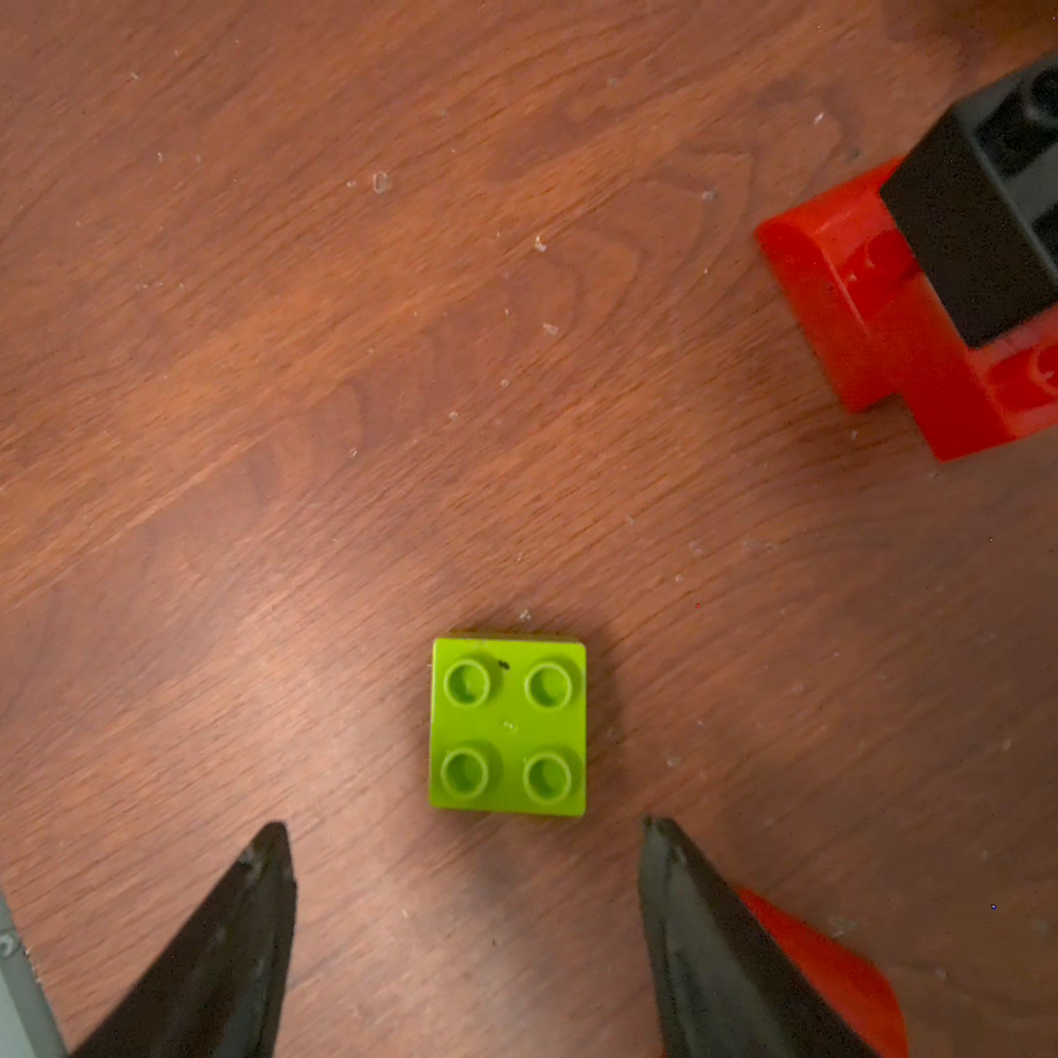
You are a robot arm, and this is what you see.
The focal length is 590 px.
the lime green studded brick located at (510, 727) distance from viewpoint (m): 0.119
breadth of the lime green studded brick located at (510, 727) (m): 0.031
